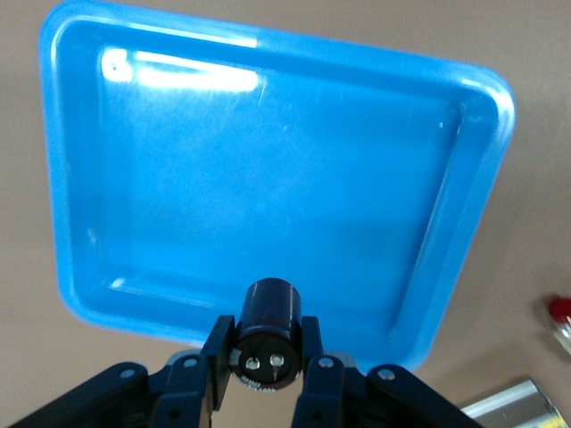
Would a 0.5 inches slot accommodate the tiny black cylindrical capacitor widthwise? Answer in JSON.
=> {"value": false}
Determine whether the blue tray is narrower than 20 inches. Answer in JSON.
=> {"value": true}
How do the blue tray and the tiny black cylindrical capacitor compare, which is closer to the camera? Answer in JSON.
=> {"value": "tiny black cylindrical capacitor"}
